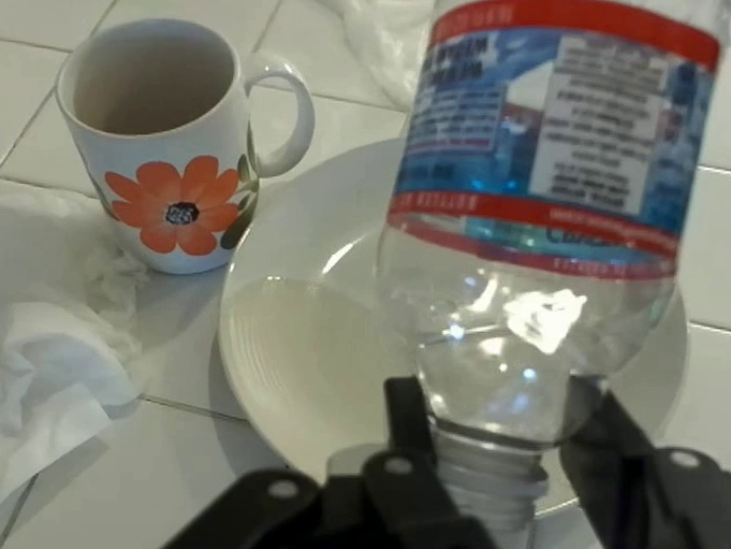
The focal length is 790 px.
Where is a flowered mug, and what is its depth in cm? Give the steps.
Location: (150, 155)
Endpoints: (65, 63), (258, 195)
Apparent size = sqrt((258 - 65)^2 + (195 - 63)^2) = 234 px
Physical size: about 10.6 cm
Depth = focal length * physical size / apparent size = 790 * 10.6 / 234 = 35.8 cm
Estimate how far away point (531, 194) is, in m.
0.136
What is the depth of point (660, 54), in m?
0.133
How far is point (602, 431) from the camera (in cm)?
14.3
